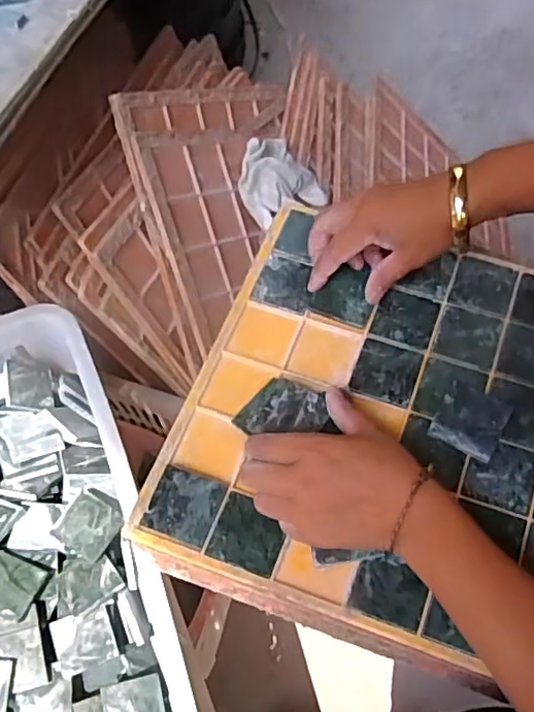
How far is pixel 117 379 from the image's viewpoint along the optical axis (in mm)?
725

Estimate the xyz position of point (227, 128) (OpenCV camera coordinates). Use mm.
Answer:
(-40, -235, 690)

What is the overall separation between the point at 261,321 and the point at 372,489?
7.27 inches

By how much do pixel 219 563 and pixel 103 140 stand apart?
464mm

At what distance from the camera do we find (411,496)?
35.7 centimetres

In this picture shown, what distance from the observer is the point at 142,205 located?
0.608m

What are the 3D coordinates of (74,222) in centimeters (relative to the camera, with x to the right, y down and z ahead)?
(-18.0, -12.0, 60.6)

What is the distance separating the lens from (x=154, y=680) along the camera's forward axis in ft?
1.588

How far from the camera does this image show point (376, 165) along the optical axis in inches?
30.36

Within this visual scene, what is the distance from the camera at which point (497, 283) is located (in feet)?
1.625

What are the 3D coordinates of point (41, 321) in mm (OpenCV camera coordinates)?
(-218, -27, 615)

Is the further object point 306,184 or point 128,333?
point 306,184

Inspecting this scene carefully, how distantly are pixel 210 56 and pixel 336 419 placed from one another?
1.673 feet

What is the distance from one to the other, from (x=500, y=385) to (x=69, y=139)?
1.621 feet

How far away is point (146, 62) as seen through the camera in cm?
71.6

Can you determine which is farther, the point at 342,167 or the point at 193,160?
the point at 342,167

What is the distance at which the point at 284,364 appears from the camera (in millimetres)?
482

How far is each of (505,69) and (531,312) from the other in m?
0.815

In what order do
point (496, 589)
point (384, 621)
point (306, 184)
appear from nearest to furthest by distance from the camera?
point (496, 589), point (384, 621), point (306, 184)

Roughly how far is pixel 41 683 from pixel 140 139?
487 millimetres

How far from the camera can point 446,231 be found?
437 millimetres

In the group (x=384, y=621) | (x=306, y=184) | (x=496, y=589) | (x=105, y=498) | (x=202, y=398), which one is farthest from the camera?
(x=306, y=184)

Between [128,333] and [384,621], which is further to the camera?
[128,333]
